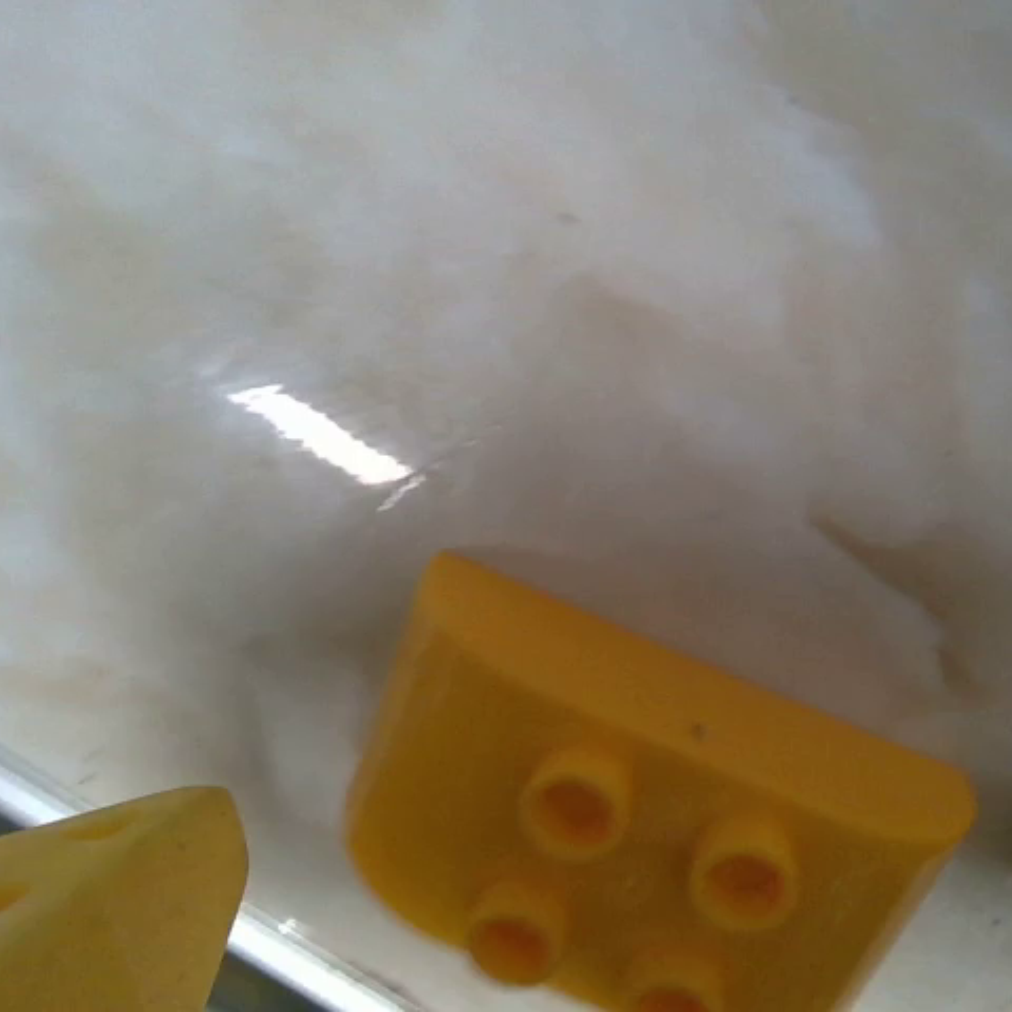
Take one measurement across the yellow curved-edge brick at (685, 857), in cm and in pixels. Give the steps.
Actual span ~ 5.6 cm
Endpoints: (373, 724), (891, 945)
Span in the image = sqrt((891 - 373)**2 + (945 - 724)**2) = 563 px
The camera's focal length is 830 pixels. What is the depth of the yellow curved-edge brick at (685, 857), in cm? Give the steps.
Depth = focal length * actual span / span in the image = 830 * 5.6 / 563 = 8.3 cm
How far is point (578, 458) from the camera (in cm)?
8.7
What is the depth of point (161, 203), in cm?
8.5
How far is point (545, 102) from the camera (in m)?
0.078
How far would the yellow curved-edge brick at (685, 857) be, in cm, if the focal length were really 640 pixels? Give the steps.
Depth = focal length * actual span / span in the image = 640 * 5.6 / 563 = 6.4 cm
